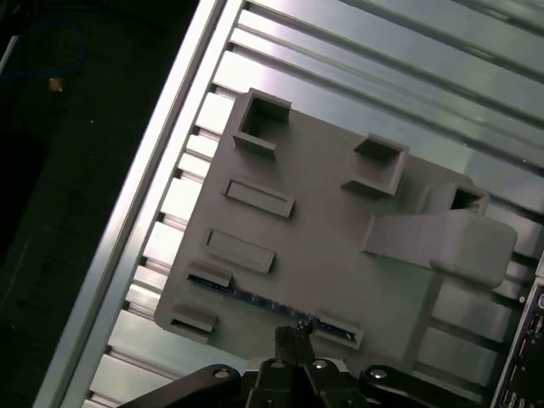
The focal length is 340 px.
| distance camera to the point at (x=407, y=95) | 294 mm. |
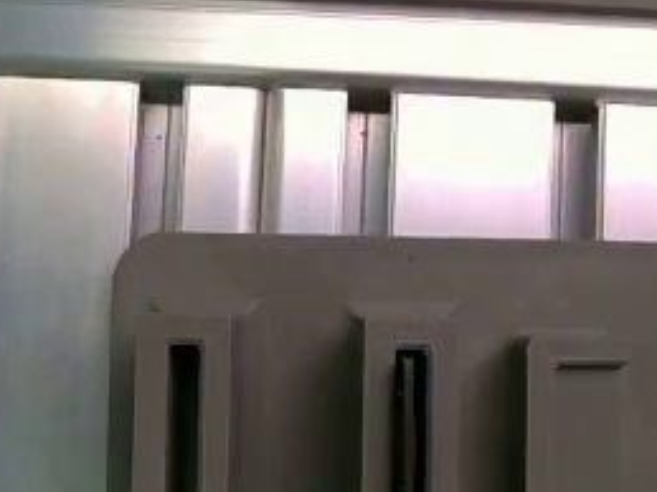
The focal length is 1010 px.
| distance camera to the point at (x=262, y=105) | 190 mm. |
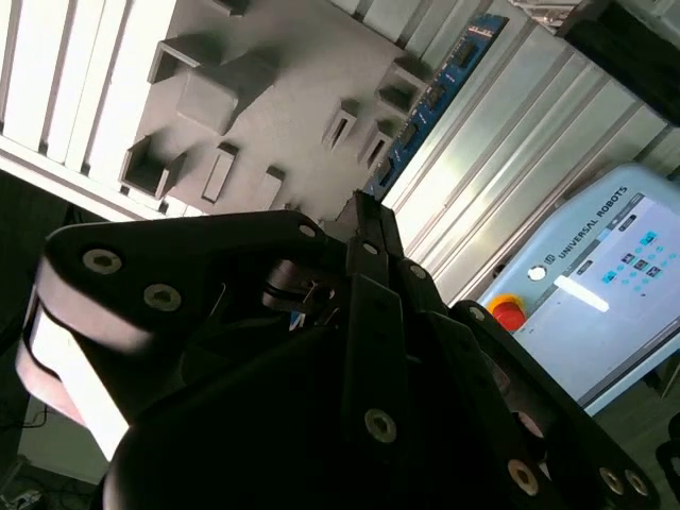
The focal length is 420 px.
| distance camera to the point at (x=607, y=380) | 494 mm. |
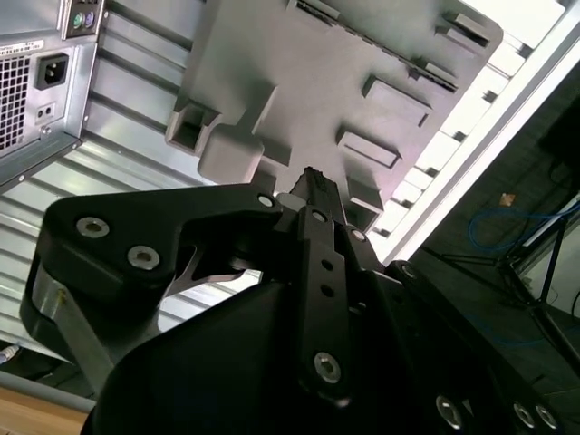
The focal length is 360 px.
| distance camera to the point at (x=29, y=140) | 287 mm. |
